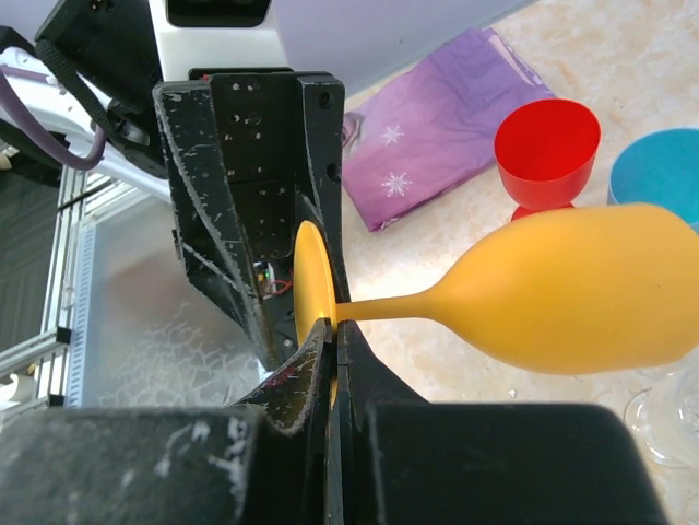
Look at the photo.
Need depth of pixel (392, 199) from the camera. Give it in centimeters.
About 57.2 cm.

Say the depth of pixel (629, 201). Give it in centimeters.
Close to 36.3 cm.

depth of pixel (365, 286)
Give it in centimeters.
Maybe 56.5 cm.

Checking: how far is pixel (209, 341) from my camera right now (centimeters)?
62.6 cm, roughly.

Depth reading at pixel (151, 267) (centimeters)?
That's 73.8 cm.

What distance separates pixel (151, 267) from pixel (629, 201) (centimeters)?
Somewhere around 69.6 cm.

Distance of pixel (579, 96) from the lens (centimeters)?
54.0 cm or so.

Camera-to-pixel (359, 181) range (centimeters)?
61.1 cm from the camera.

